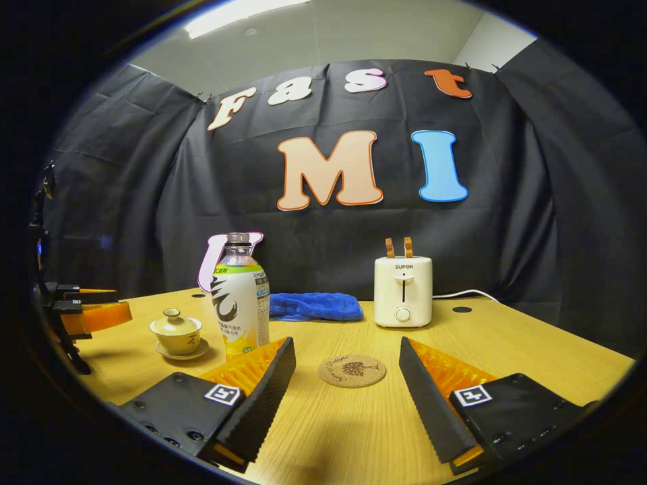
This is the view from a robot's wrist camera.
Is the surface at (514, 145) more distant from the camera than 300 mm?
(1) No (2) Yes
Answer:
2
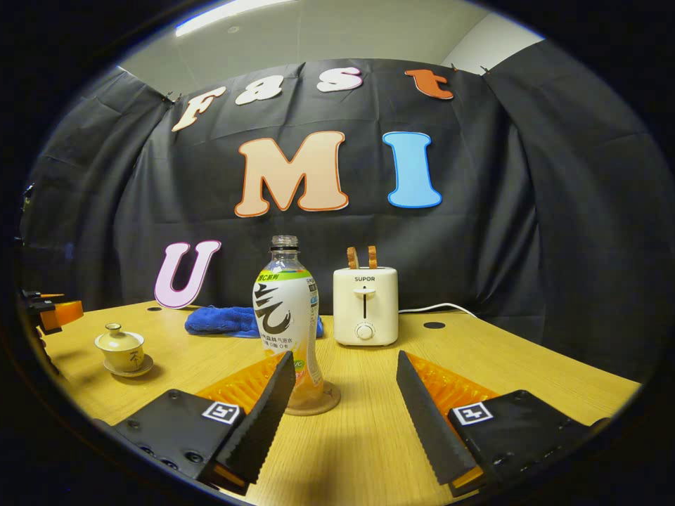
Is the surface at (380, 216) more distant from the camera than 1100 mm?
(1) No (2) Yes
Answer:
1
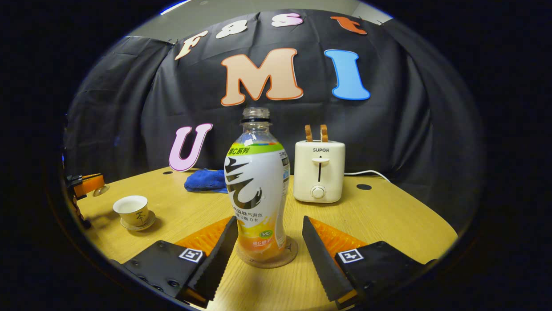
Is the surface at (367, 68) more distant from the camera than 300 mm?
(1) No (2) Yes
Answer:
2
